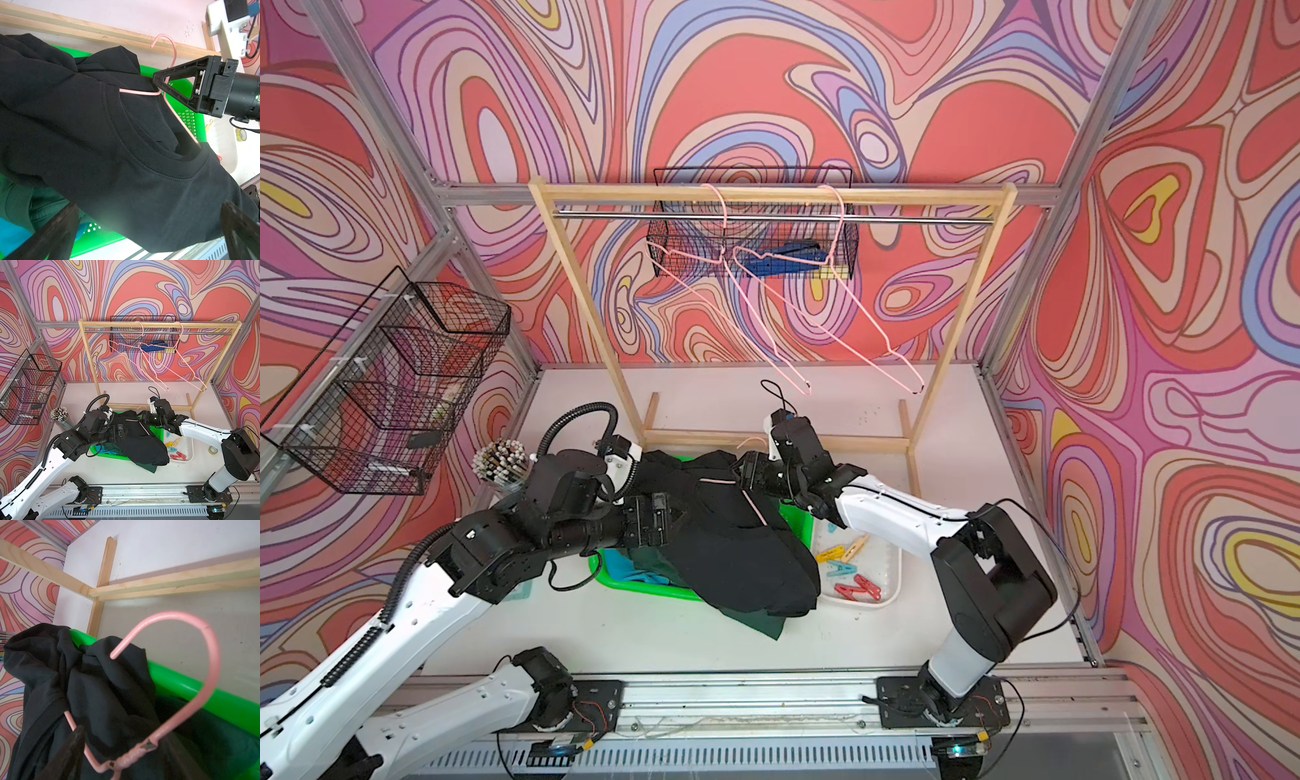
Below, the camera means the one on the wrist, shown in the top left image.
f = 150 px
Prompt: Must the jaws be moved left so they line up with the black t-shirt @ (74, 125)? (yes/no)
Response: Yes.

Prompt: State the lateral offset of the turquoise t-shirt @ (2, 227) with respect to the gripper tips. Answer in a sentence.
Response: The side-to-side move that centers the gripper on the turquoise t-shirt @ (2, 227) is 15.8 cm left.

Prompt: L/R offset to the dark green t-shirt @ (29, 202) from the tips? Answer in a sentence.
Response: Measured left/right from the fingertips, the dark green t-shirt @ (29, 202) sits 11.9 cm left.

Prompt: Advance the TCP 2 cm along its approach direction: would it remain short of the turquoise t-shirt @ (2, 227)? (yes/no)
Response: Yes.

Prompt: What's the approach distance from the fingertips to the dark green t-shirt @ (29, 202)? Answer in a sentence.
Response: Measured along the approach axis, the fingertips are short of the dark green t-shirt @ (29, 202) by 3.5 cm.

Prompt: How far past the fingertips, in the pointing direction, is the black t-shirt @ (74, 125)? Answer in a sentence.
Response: The along-axis distance from the fingertips to the black t-shirt @ (74, 125) works out to 7.6 cm.

